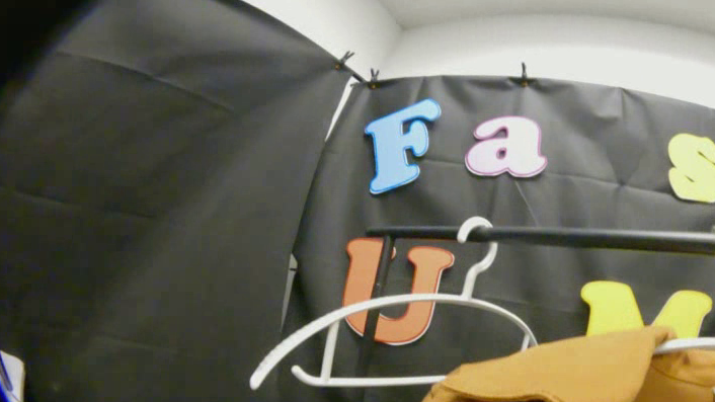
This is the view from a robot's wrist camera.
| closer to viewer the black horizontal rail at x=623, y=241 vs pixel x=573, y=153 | the black horizontal rail at x=623, y=241 |
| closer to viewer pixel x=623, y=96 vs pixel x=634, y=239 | pixel x=634, y=239 |
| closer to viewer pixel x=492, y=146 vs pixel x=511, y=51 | pixel x=492, y=146 |
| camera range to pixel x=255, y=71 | 87.4 cm |
